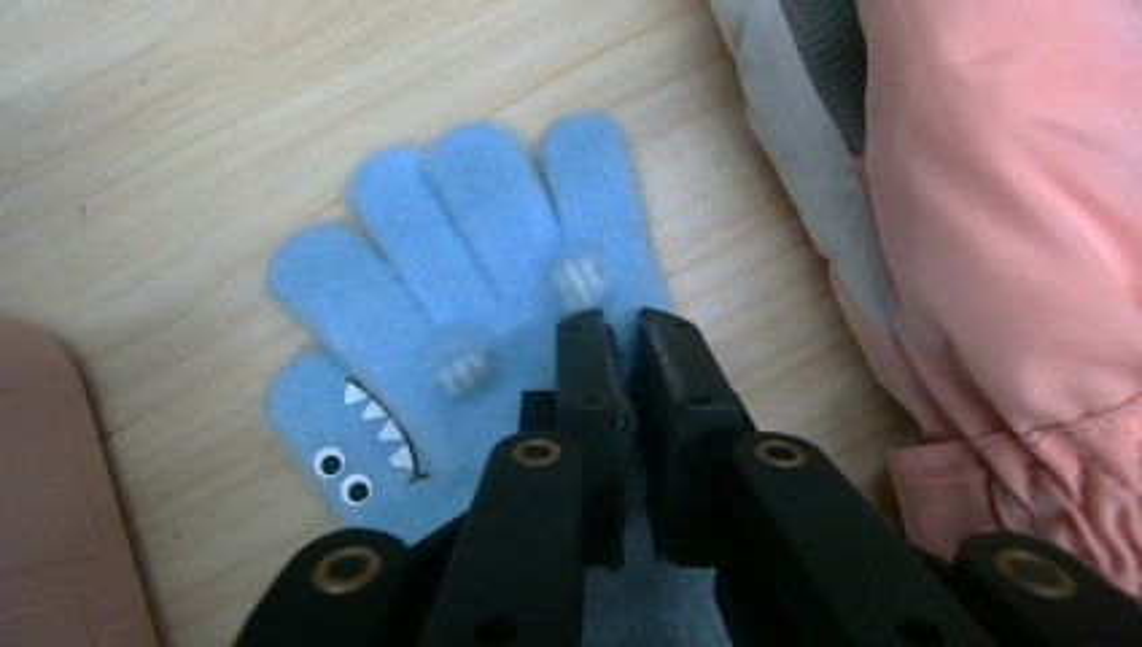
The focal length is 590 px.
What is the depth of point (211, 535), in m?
0.117
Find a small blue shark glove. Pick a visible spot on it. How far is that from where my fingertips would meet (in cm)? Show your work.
Where the fingertips would meet: at (620, 362), depth: about 11.4 cm
Small blue shark glove: at (505, 246), depth: about 12.4 cm
Forward = object depth - fingertip depth = 12.4 - 11.4 = 1.0 cm
Right of the fingertips: about -2.4 cm
Down from the fingertips: about -2.4 cm
Straight-line distance = sqrt(forward^2 + right^2 + down^2) = sqrt(1.0^2 + (-2.4)^2 + (-2.4)^2) = 3.5 cm
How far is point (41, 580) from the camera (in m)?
0.092
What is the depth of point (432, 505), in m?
0.109
